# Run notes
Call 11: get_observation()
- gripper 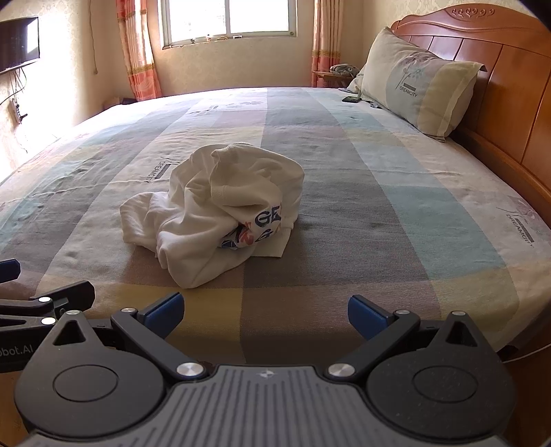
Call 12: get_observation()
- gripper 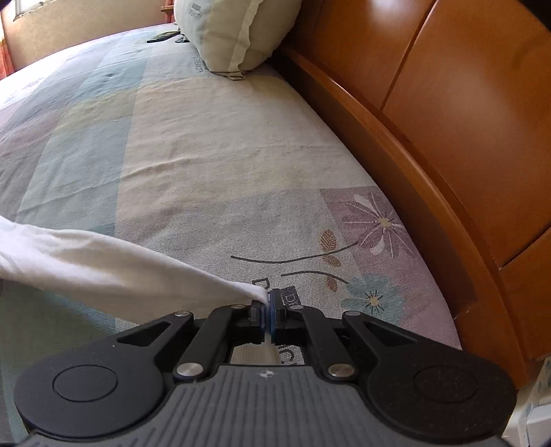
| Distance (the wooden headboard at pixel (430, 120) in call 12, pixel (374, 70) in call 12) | 0.125 m. |
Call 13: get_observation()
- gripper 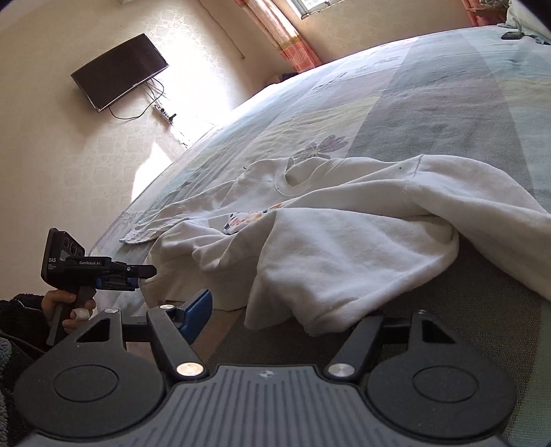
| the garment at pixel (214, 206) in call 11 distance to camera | 0.297 m. |
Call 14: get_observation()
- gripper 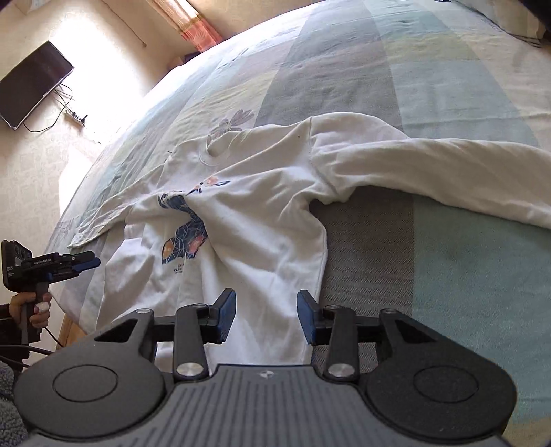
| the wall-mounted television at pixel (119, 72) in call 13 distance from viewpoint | 1.413 m. |
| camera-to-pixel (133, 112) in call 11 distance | 1.151 m. |
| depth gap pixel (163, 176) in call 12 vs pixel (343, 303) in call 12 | 0.062 m. |
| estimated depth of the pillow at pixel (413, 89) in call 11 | 0.711 m. |
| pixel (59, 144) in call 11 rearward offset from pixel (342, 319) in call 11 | 0.654 m. |
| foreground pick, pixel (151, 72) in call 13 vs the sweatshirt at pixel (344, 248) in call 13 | The sweatshirt at pixel (344, 248) in call 13. |
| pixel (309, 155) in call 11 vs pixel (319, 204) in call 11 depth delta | 0.148 m. |
